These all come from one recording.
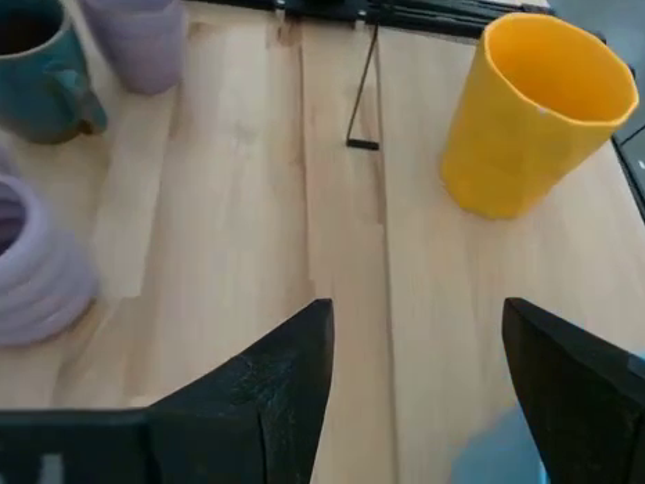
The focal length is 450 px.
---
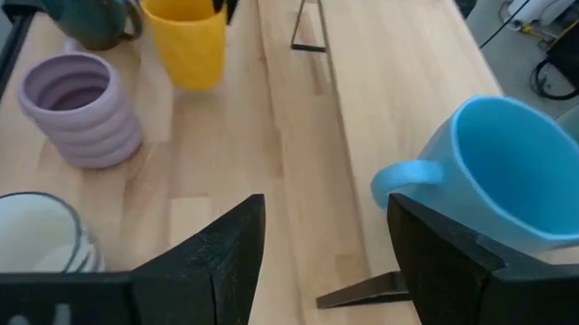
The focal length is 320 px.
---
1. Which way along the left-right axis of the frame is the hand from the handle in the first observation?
right
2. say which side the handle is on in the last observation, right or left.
right
